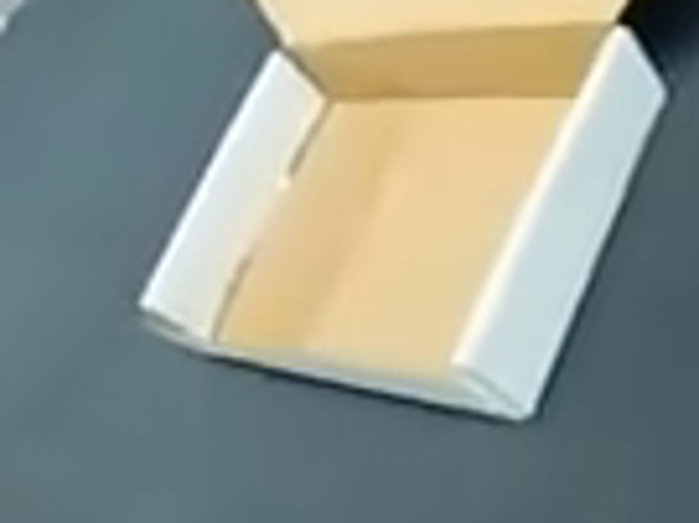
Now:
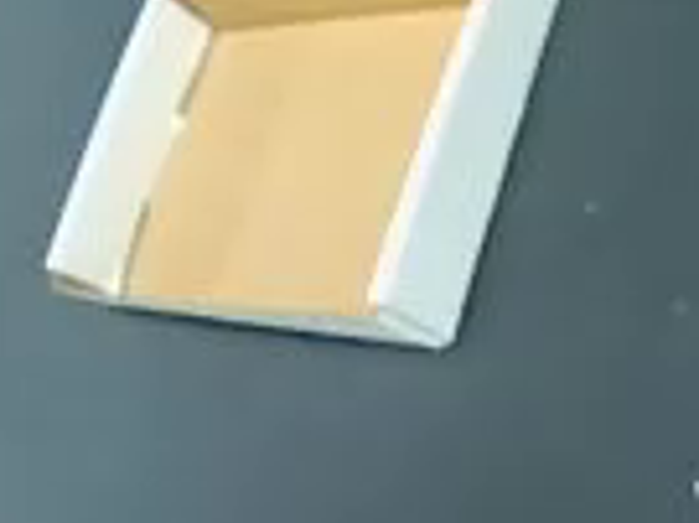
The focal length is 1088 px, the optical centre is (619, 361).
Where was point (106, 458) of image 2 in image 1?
[177, 497]
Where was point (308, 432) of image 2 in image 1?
[380, 491]
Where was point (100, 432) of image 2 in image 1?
[175, 472]
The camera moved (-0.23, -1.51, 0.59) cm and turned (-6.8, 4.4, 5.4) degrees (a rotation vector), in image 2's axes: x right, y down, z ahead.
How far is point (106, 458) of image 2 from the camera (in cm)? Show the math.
Match in image 1: (177, 497)
Lens distortion: too large to triangulate
Depth ≈ 43.6 cm
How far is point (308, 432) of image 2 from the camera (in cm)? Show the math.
Match in image 1: (380, 491)
Lens distortion: too large to triangulate
Depth ≈ 38.7 cm
